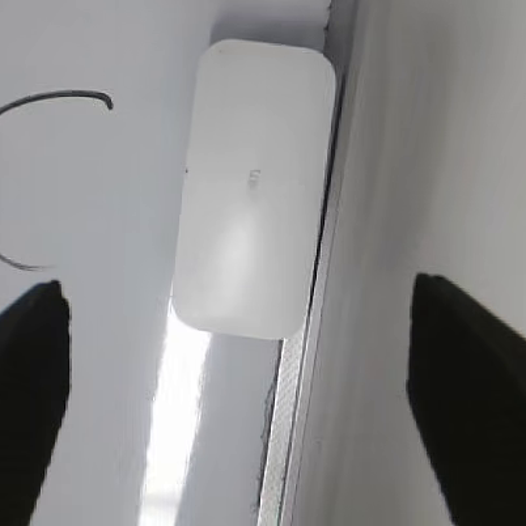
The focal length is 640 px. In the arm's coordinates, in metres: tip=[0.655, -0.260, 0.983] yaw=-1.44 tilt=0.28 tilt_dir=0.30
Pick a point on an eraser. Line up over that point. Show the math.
Eraser: pixel (253, 190)
Spot straight below the gripper: (246, 190)
Error right in the image ≈ 0.003 m
Error up in the image ≈ 0.000 m
Image right, in the arm's axes = (cos(yaw), sin(yaw)) = (cos(-1.44), sin(-1.44)) = (0.130, -0.991)
Image up, in the arm's axes = (-sin(yaw), cos(yaw)) = (0.991, 0.130)
Move = error right × image right + error up × image up = 0.003 × (0.130, -0.991) + 0.000 × (0.991, 0.130) = (0.000, -0.003) m
Goal = tip + move = (0.655, -0.260) + (0.000, -0.003) = (0.655, -0.263) m
Distance to move = √(0.000² + (-0.003)²) = 0.003 m
Lined up already (within 0.02 m)? 0.003 < 0.02, so yes
